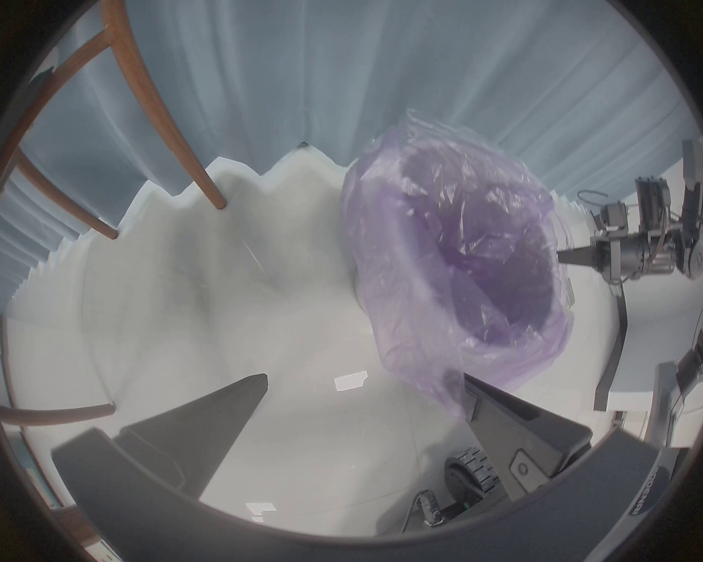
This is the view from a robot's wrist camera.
### From the camera's viewpoint, is pixel column 374, row 437 closer in than pixel column 308, row 135? (Y/N)
Y

### From the camera's viewpoint, is pixel column 286, row 181 closer in than pixel column 218, row 359? (Y/N)
N

### Along the viewing direction, how far away is pixel column 282, row 265 in inches?
13.4

### Estimate how far from the lens pixel column 380, row 109 is. I need it in inches.
12.4

### How long would a straight line from pixel column 218, row 359 to pixel column 308, row 135 be in inches?
19.5

### Camera distance of pixel column 321, row 253 in inches?
14.3

